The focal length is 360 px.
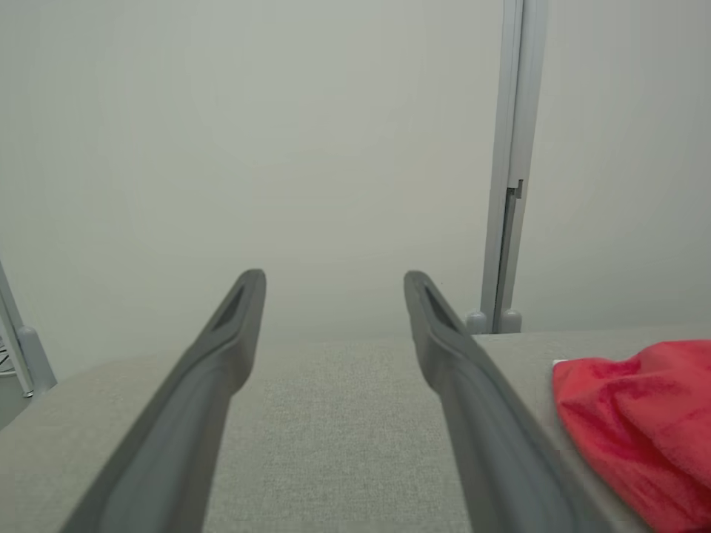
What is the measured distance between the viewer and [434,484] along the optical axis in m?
0.255

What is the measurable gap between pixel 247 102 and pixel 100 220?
14.28 inches

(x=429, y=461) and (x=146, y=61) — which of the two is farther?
(x=146, y=61)

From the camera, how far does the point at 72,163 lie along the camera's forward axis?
623mm

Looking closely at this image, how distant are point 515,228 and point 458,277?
0.453ft

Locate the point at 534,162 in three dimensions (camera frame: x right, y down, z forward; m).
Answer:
(0.313, -0.181, 0.631)

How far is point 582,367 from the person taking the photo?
1.036ft

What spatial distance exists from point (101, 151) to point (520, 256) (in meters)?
0.791

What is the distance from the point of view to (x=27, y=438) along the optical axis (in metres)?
0.319

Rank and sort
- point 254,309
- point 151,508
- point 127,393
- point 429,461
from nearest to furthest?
point 151,508, point 254,309, point 429,461, point 127,393

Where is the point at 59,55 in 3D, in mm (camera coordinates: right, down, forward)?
(-491, -352, 560)

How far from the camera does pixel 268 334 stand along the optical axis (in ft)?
2.451

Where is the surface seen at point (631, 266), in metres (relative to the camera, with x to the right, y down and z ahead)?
(0.534, 0.001, 0.699)

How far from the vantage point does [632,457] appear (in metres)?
0.228

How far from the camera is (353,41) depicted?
0.560 metres

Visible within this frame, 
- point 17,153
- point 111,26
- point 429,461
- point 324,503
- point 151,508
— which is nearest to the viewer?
point 151,508

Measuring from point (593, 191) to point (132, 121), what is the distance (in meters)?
0.819

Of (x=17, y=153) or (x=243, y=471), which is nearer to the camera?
(x=243, y=471)

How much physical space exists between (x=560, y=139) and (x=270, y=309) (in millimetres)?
611

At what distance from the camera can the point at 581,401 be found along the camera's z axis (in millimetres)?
267

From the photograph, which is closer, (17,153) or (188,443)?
(188,443)

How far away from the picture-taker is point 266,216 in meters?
0.660

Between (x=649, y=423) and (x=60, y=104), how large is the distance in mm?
865
